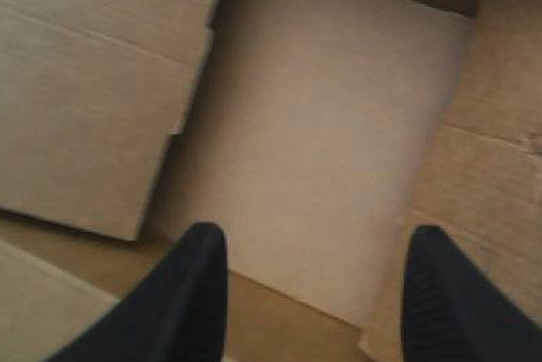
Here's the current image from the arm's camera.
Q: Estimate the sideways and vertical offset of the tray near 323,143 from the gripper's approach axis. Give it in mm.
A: Right: 7 mm; down: 88 mm.
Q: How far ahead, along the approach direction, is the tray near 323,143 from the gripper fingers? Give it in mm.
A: Approx. 246 mm.
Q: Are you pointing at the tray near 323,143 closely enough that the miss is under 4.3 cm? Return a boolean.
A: false
